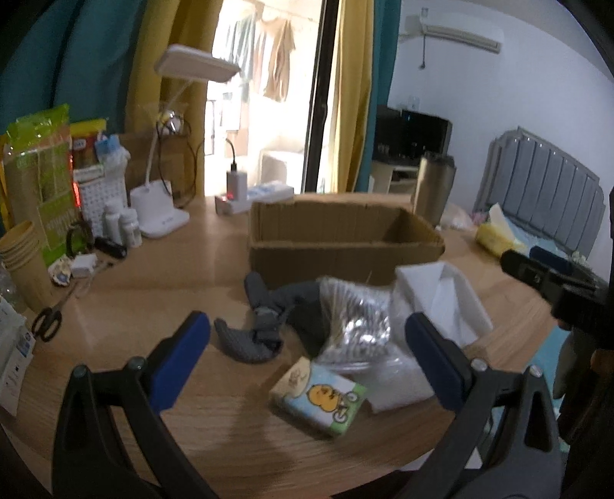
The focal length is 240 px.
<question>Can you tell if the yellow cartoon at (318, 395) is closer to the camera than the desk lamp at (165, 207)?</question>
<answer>yes</answer>
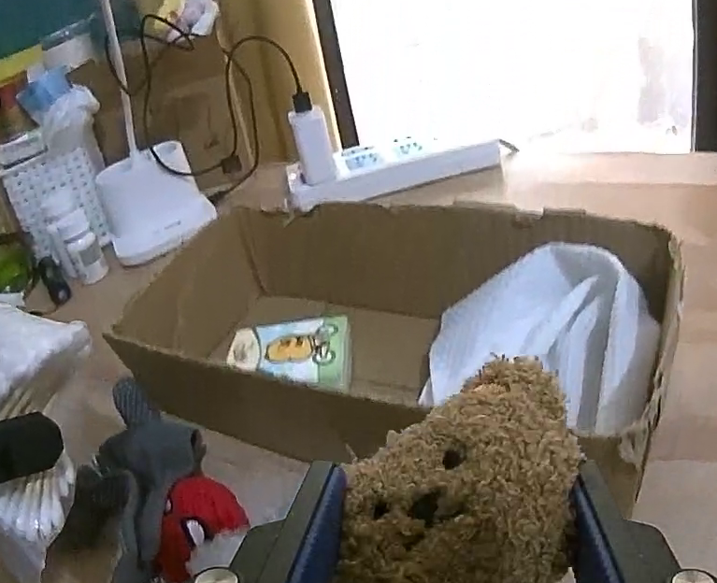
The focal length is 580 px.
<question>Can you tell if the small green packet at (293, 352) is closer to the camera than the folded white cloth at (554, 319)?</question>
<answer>no</answer>
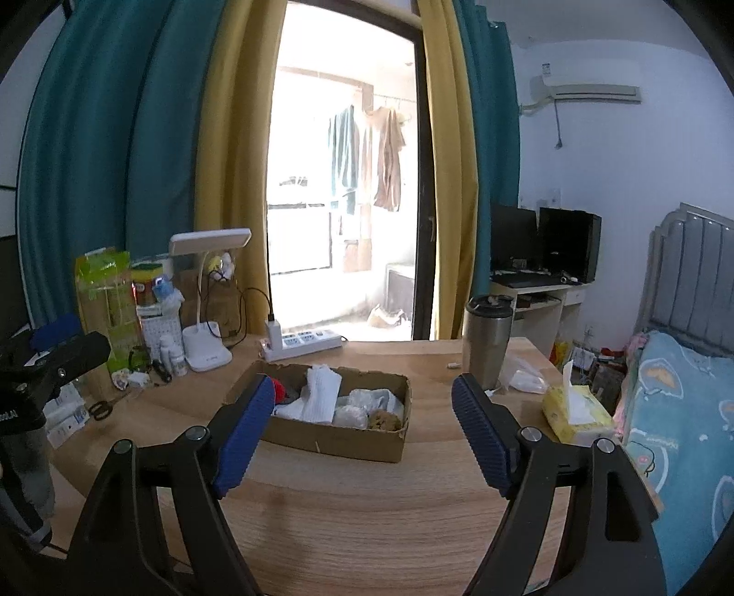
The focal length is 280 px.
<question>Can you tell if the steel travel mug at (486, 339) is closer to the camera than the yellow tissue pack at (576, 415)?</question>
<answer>no</answer>
